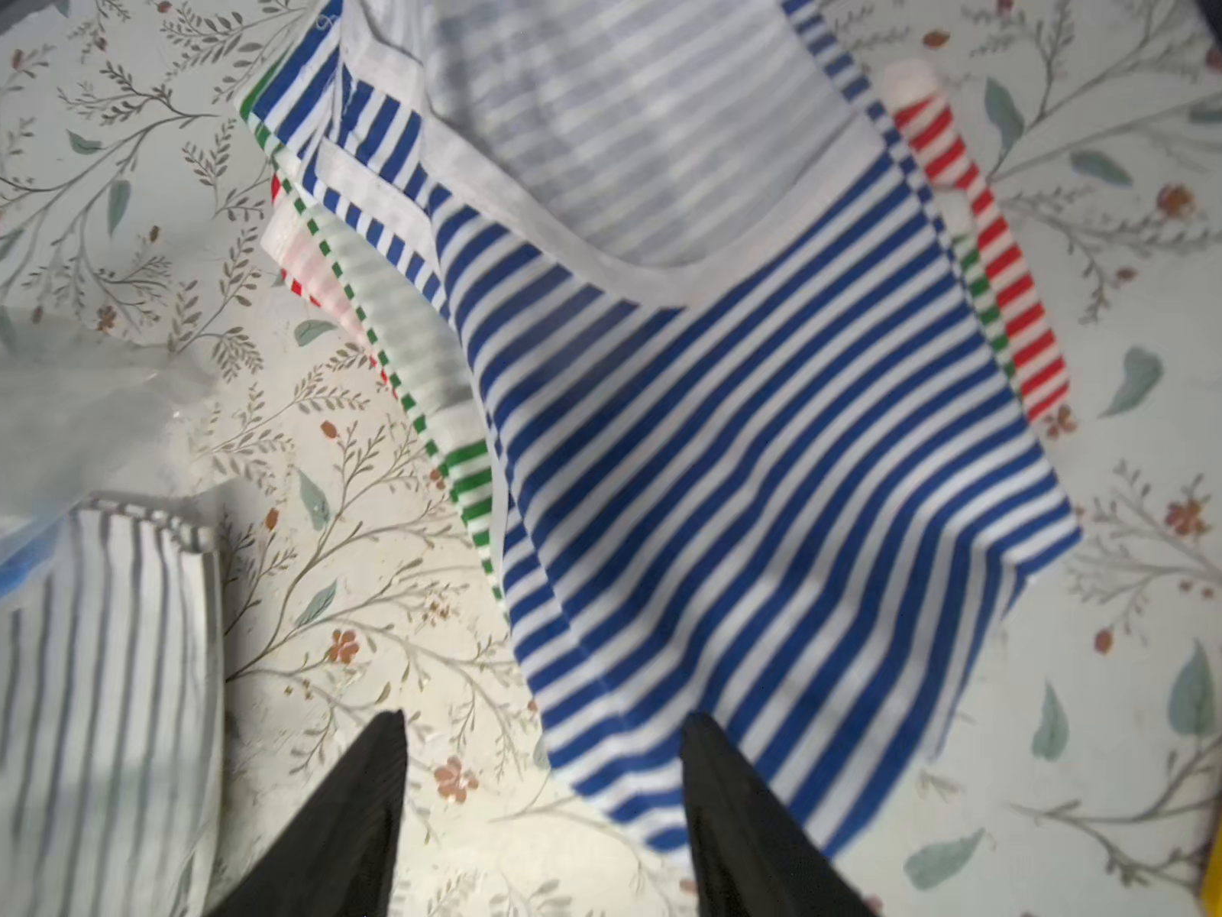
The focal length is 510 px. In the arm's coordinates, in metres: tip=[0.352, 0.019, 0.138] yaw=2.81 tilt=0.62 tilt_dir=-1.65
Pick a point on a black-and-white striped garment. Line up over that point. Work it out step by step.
Black-and-white striped garment: at (93, 673)
Going straight down, the gripper lands at: (583, 669)
Error right in the picture ≈ -0.261 m
Error up in the picture ≈ -0.034 m
Picture right, in the arm's axes = (cos(yaw), sin(yaw)) = (cos(2.81), sin(2.81)) = (-0.946, 0.326)
Picture up, in the arm's axes = (-sin(yaw), cos(yaw)) = (-0.326, -0.946)
Move = error right × picture right + error up × picture up = -0.261 × (-0.946, 0.326) + (-0.034) × (-0.326, -0.946) = (0.258, -0.053) m
Goal = tip + move = (0.352, 0.019) + (0.258, -0.053) = (0.610, -0.034) m
Length of the move = √(0.258² + (-0.053)²) = 0.263 m
Lined up already (within 0.02 m)? 0.263 ≥ 0.02, so no
